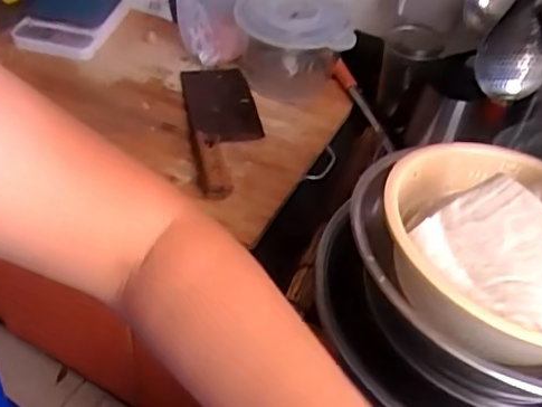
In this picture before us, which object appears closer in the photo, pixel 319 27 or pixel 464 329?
pixel 464 329

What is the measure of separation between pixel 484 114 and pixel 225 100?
387 millimetres

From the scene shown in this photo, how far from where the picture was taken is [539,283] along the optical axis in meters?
0.532

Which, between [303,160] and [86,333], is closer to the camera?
[303,160]

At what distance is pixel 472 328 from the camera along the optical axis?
52.5 cm

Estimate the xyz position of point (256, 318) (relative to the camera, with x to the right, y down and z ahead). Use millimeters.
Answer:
(-7, 55, 300)

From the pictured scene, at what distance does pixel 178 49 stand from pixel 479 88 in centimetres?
49.3

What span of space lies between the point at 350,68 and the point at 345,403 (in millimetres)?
864

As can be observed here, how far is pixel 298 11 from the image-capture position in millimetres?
942

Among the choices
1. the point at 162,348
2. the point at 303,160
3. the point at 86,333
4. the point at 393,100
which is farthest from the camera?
the point at 86,333

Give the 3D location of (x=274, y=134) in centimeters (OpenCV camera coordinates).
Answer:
(0.5, -10.2, 93.1)

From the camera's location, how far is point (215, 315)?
299mm

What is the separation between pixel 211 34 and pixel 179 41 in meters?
0.081

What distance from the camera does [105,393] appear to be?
1464 millimetres

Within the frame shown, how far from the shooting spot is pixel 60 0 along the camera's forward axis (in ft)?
3.671

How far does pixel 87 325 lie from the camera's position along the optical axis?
108.8cm

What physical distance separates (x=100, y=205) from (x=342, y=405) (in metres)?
0.143

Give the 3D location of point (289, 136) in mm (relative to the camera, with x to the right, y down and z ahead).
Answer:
(28, -99, 932)

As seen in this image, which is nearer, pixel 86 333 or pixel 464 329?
pixel 464 329

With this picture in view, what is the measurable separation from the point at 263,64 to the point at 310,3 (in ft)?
0.438

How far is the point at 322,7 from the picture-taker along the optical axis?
0.941 m

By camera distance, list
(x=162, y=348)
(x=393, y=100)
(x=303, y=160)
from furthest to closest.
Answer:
(x=393, y=100) → (x=303, y=160) → (x=162, y=348)

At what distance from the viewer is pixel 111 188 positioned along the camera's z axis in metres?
0.300
